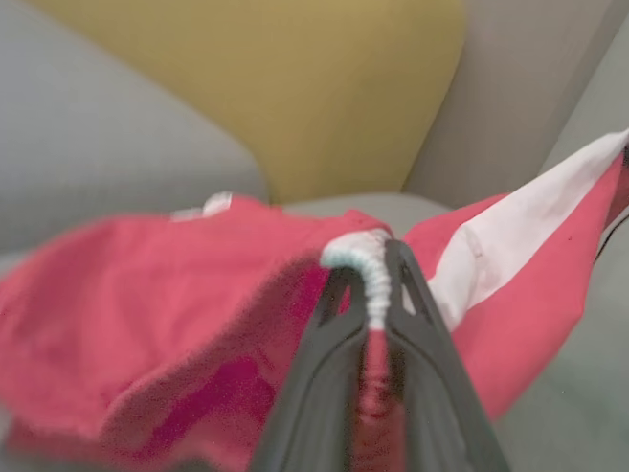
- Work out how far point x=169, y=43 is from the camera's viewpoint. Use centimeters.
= 77.7
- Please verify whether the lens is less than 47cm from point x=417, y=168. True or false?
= false
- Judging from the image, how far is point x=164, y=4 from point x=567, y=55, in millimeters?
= 662
